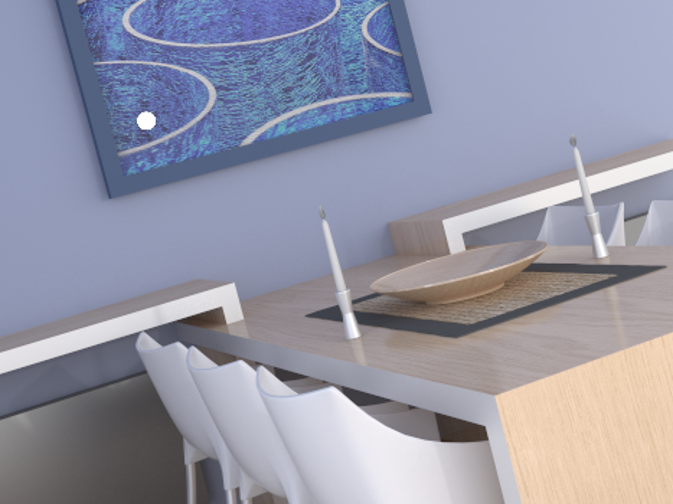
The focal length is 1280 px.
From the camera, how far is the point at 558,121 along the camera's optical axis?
505 centimetres

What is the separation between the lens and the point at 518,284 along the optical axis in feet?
11.2

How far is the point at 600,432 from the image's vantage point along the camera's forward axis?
239 centimetres

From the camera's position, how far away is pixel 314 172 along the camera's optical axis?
4678 millimetres

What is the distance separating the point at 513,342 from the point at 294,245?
2012 mm

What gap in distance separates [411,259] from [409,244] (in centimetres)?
16

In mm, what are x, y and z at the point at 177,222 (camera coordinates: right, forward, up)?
(-559, 4491, 105)

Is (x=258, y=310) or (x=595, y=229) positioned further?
(x=258, y=310)

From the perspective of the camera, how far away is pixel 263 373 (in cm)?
275

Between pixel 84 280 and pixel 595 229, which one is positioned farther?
pixel 84 280

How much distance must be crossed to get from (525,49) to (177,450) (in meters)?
2.04

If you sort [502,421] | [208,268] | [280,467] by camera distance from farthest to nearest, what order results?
[208,268] > [280,467] > [502,421]

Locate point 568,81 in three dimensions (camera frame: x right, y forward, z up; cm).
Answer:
(92, 506, 68)

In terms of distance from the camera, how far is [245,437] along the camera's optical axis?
9.88 ft

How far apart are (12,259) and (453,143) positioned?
1.71 metres

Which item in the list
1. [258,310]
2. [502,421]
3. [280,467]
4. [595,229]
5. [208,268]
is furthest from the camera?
[208,268]

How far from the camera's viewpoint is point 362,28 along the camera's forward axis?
4669mm

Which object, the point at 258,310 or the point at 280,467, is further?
the point at 258,310

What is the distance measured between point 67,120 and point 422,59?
1.37 m

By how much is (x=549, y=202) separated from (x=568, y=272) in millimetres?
1151

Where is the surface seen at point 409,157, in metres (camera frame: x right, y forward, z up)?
(0.28, 4.81, 0.36)

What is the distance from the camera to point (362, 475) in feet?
7.93

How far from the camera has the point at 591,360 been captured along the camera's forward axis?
2.38m
